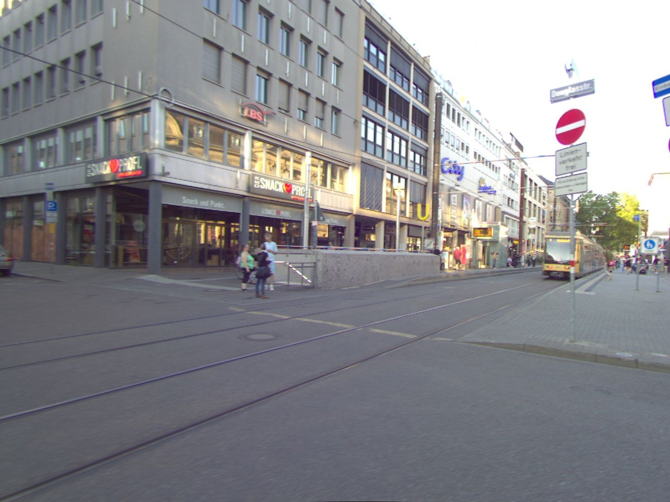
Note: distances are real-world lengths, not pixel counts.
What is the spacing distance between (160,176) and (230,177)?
374 cm

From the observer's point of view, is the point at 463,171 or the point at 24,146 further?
the point at 463,171

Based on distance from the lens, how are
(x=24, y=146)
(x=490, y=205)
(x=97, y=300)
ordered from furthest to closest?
1. (x=490, y=205)
2. (x=24, y=146)
3. (x=97, y=300)

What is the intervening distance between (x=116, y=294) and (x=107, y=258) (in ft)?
33.0

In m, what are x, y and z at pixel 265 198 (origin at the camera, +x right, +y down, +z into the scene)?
(-3.94, -2.88, 23.87)

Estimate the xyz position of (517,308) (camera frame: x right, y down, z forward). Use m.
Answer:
(4.67, 1.41, 10.20)

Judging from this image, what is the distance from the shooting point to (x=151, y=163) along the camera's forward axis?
18067 millimetres

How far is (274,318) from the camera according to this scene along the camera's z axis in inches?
342

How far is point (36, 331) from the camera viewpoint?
7.15 metres

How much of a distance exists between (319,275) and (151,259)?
7754mm

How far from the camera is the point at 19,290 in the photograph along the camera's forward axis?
1276cm

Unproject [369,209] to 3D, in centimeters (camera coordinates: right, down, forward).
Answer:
(270, -308, 3197)

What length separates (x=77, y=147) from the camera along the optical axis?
2255 cm

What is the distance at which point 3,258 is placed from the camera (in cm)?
1834

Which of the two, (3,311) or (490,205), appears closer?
(3,311)

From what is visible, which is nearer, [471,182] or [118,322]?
[118,322]

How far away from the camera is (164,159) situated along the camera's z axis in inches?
730

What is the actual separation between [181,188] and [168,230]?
10.2m

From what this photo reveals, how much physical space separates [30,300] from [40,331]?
152 inches

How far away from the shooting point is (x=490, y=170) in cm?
6068

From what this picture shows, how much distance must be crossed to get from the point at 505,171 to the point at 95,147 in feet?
203

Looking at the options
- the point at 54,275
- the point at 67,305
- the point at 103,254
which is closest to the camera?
the point at 67,305

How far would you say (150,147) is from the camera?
1830 cm
